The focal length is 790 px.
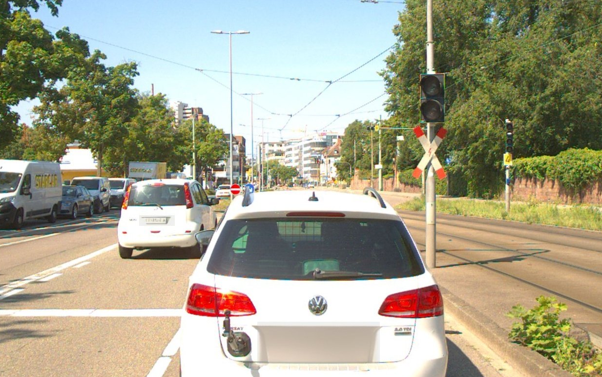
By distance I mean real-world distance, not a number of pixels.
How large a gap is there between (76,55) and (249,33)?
1760 centimetres

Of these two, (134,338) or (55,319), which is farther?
(55,319)

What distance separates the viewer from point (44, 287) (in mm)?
11342

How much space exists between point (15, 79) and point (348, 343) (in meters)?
30.4

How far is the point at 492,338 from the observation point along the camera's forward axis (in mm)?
7603

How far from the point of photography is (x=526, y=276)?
37.1 feet

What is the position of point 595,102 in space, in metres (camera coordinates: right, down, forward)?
(19.29, -5.34, 51.50)

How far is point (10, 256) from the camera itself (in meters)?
16.6

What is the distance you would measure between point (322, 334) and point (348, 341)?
0.97 ft

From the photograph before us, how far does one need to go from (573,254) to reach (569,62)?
121 ft

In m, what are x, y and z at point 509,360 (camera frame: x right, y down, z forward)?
(1.82, 1.43, 6.90)

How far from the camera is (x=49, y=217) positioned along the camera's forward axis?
109ft

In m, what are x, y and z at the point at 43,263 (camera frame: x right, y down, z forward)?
(-4.93, 1.37, 15.08)

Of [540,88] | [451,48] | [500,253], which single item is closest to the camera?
[500,253]

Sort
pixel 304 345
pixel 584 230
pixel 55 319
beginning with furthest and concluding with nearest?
pixel 584 230 > pixel 55 319 > pixel 304 345

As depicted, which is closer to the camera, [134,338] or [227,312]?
[227,312]

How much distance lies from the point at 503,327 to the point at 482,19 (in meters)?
56.7

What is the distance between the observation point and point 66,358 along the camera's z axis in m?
6.92

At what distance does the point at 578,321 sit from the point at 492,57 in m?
46.2

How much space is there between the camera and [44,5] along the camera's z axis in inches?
1358

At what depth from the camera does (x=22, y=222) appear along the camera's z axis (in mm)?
29426

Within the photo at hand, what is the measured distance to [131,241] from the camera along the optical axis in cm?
1454

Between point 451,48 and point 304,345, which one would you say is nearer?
point 304,345
